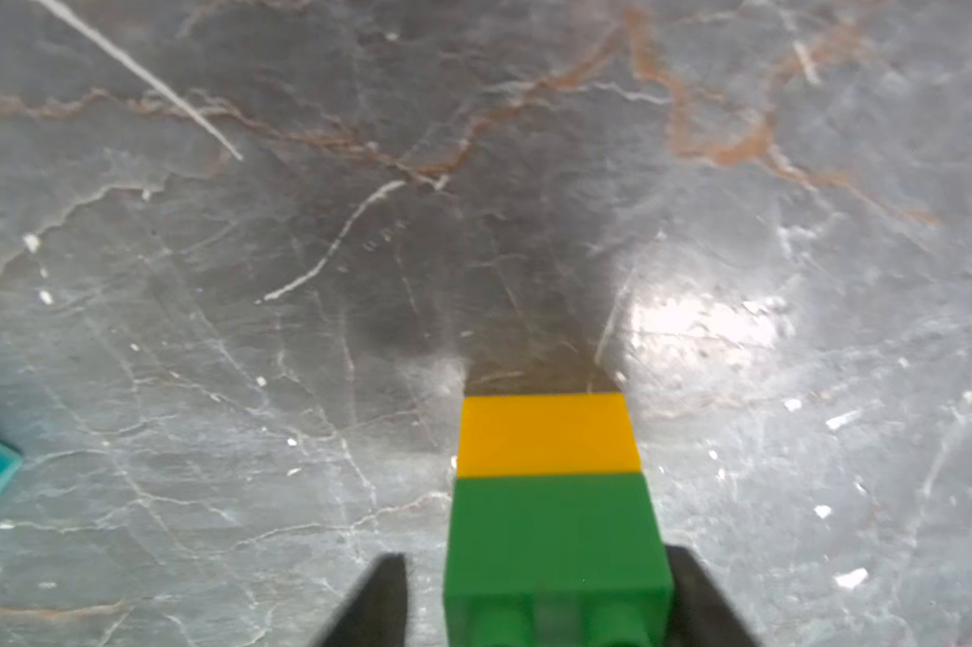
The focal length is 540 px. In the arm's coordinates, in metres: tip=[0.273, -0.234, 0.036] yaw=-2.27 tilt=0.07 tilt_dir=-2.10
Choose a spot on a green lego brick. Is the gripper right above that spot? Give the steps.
Green lego brick: pixel (558, 575)
Going straight down, the gripper lands at: (533, 587)
Error right in the picture ≈ 0.003 m
Error up in the picture ≈ 0.018 m
Picture right, in the arm's axes = (cos(yaw), sin(yaw)) = (cos(-2.27), sin(-2.27)) = (-0.644, -0.765)
Picture up, in the arm's axes = (-sin(yaw), cos(yaw)) = (0.765, -0.644)
Move = error right × picture right + error up × picture up = 0.003 × (-0.644, -0.765) + 0.018 × (0.765, -0.644) = (0.012, -0.014) m
Goal = tip + move = (0.273, -0.234) + (0.012, -0.014) = (0.285, -0.248) m
Length of the move = √(0.012² + (-0.014)²) = 0.018 m
Lined up (within 0.02 m)? 0.018 < 0.02, so yes
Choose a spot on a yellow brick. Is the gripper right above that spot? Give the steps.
Yellow brick: pixel (520, 433)
Going straight down, the gripper lands at: (533, 587)
Error right in the picture ≈ -0.001 m
Error up in the picture ≈ 0.021 m
Picture right, in the arm's axes = (cos(yaw), sin(yaw)) = (cos(-2.27), sin(-2.27)) = (-0.644, -0.765)
Picture up, in the arm's axes = (-sin(yaw), cos(yaw)) = (0.765, -0.644)
Move = error right × picture right + error up × picture up = -0.001 × (-0.644, -0.765) + 0.021 × (0.765, -0.644) = (0.017, -0.013) m
Goal = tip + move = (0.273, -0.234) + (0.017, -0.013) = (0.290, -0.247) m
Length of the move = √(0.017² + (-0.013)²) = 0.021 m
Lined up (within 0.02 m)? 0.021 ≥ 0.02, so no
